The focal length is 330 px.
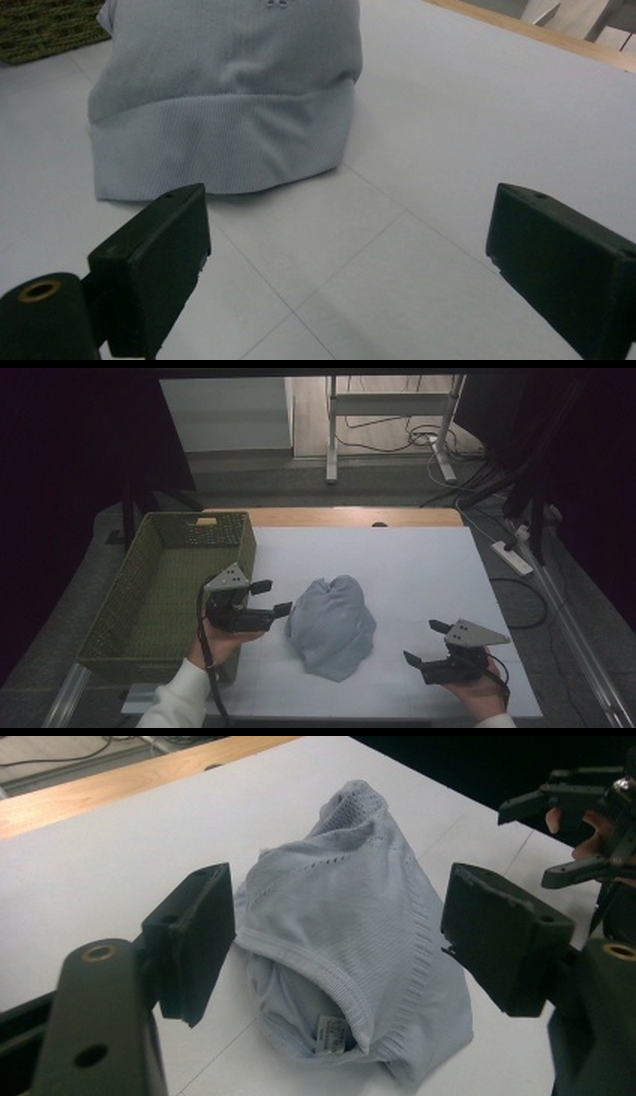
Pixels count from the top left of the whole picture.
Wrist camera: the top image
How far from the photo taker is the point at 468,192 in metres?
0.214

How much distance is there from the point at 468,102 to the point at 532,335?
0.629 ft

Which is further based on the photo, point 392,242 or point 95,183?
point 95,183

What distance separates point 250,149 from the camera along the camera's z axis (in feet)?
0.612

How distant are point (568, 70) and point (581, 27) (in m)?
2.103

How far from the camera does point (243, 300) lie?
165 mm

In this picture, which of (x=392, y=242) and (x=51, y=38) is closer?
(x=392, y=242)

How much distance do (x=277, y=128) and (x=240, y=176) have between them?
3.6 centimetres

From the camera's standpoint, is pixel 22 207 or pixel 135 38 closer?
pixel 135 38

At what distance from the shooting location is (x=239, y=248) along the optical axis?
0.184 meters

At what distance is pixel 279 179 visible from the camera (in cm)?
20.2

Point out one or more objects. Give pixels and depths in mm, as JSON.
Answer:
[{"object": "ribbed hem", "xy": [225, 143], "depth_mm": 182}]

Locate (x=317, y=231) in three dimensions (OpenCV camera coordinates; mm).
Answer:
(0, 31, 192)

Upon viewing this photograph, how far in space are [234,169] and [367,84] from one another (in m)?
0.164

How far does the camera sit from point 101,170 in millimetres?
211

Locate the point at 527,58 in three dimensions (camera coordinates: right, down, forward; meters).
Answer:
(0.217, -0.126, 0.335)

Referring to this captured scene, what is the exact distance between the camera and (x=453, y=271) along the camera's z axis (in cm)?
17.7

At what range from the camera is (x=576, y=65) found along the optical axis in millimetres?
326
